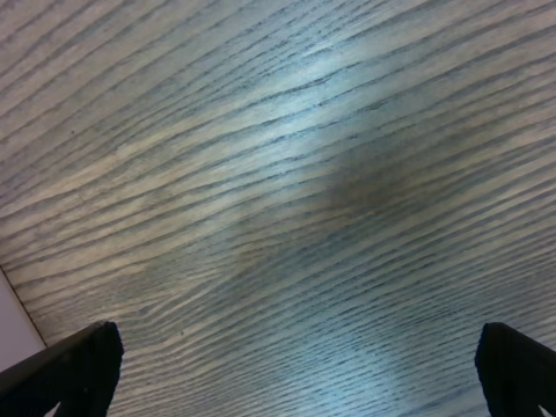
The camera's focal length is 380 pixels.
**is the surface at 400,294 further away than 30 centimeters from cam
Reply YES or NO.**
NO.

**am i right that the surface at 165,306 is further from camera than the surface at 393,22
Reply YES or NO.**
YES.

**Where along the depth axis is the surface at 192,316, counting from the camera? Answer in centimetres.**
18

